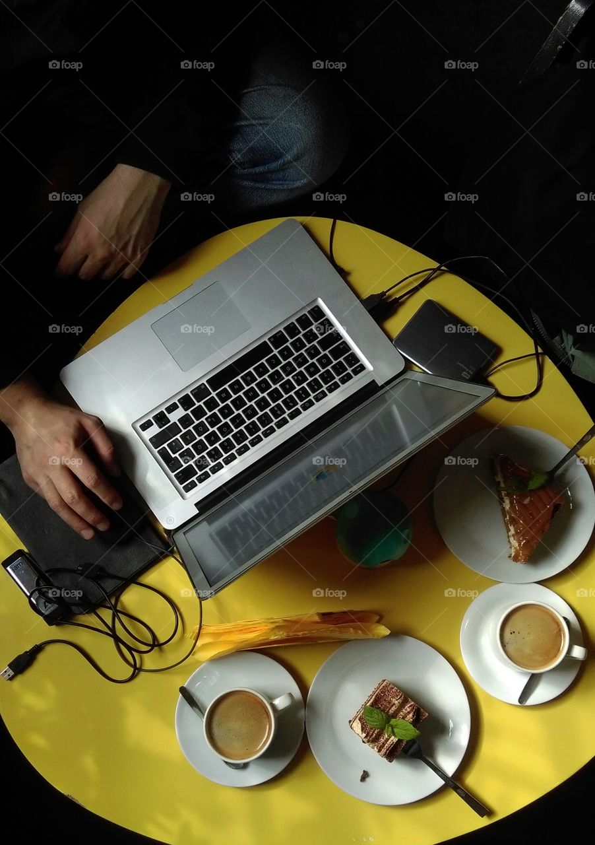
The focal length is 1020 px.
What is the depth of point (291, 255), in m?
1.119
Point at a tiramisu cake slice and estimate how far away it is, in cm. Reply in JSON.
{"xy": [523, 507], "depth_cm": 105.6}
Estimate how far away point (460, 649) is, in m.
1.079
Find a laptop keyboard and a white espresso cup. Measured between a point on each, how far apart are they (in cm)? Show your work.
Laptop keyboard: pixel (250, 398), depth ≈ 109.2 cm
White espresso cup: pixel (533, 638), depth ≈ 104.2 cm
Offset across the image ≈ 38.2 cm
Depth offset = 109.2 − 104.2 = 5.0 cm
Straight-line distance = √(offset across the image² + depth offset²) = √(38.2² + 5.0²) = 38.5 cm
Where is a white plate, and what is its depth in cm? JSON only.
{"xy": [355, 690], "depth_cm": 106.8}
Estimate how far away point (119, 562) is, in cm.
109.3
